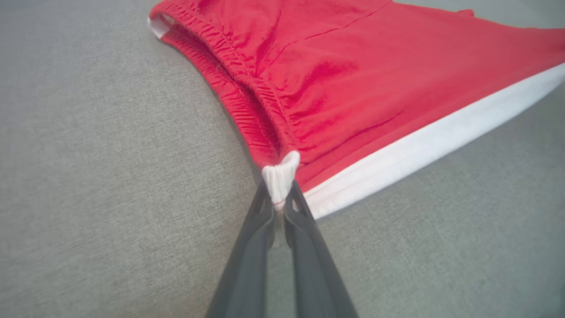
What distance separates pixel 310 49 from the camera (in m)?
0.178

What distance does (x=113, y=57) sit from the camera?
6.59 inches

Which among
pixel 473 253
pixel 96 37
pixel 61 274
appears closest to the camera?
pixel 61 274

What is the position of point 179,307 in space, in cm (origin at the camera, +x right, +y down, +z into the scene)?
(-5.3, 7.1, 11.0)

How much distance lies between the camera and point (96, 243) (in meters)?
0.113

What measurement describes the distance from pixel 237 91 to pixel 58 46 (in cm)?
16.1

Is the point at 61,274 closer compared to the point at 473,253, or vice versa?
the point at 61,274

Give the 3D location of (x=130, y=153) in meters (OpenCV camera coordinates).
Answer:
(-0.096, -0.011, 0.135)

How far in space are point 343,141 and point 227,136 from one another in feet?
0.265

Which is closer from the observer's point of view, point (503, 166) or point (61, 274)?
point (61, 274)

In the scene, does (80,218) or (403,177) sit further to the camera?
(403,177)

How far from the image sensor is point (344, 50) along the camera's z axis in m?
0.187

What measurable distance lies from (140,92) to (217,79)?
0.056m

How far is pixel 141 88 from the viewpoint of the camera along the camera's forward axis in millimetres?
156

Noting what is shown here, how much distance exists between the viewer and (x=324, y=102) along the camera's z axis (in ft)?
0.534

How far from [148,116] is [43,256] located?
98mm

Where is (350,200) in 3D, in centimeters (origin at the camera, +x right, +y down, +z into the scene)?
(4.5, 2.0, 14.5)

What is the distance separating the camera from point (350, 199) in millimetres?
145

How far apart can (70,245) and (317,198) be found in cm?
13.9

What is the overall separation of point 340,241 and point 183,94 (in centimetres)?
15.1

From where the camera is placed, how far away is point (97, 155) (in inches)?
5.18

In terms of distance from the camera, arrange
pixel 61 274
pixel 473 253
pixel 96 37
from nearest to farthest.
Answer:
pixel 61 274, pixel 473 253, pixel 96 37

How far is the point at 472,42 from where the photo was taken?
0.716 feet
